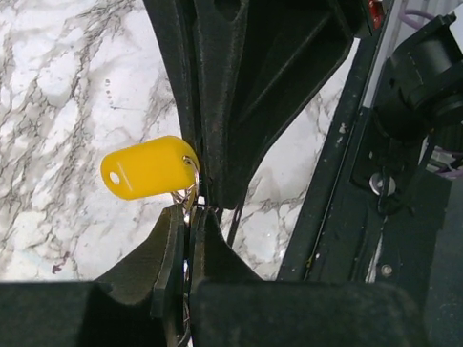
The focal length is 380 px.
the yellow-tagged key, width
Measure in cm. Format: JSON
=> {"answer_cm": 2.1}
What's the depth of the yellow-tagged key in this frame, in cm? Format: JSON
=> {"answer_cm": 14.7}
